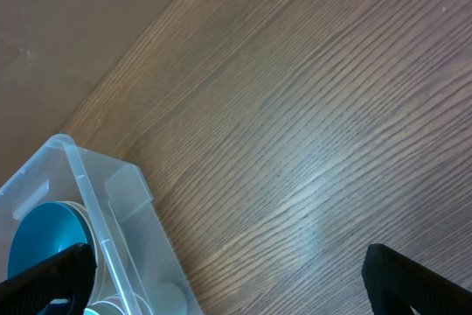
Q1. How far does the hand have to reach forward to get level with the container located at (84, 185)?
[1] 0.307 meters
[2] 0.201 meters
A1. 2

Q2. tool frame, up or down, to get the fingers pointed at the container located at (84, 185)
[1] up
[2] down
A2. 2

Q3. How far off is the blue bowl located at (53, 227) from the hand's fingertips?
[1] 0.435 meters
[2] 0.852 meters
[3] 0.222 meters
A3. 1

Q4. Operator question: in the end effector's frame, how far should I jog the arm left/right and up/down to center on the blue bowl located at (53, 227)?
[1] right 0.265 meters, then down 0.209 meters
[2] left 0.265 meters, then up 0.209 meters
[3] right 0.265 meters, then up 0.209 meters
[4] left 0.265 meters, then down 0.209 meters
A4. 4

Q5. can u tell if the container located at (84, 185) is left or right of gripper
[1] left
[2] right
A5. 1

